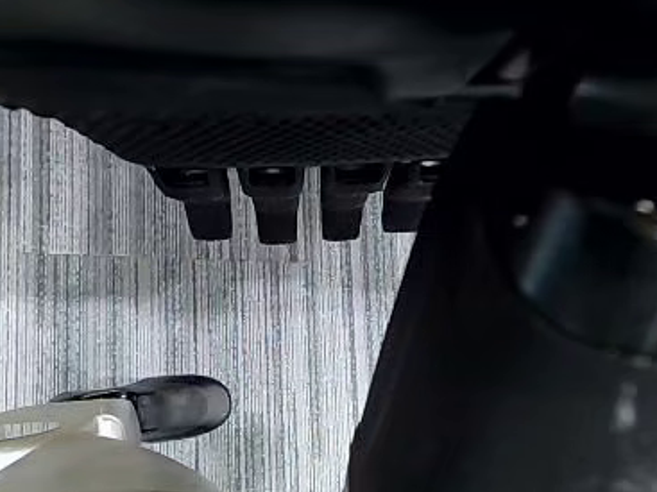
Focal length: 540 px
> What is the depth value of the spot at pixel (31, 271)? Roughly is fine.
roughly 59 cm
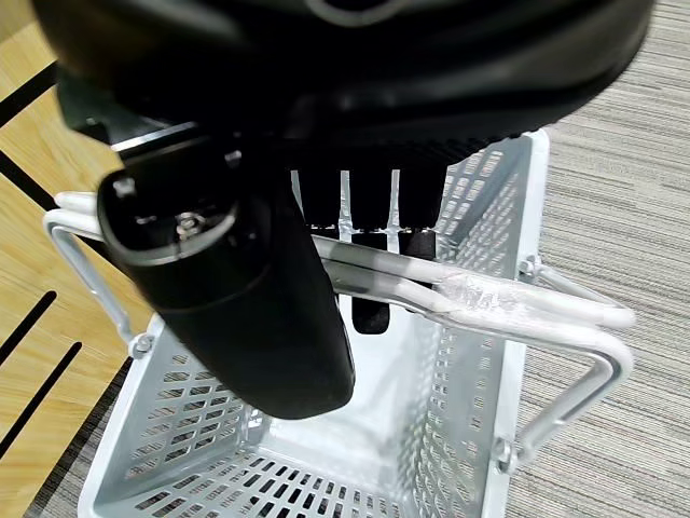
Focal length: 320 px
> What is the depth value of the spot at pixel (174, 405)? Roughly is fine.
roughly 28 cm
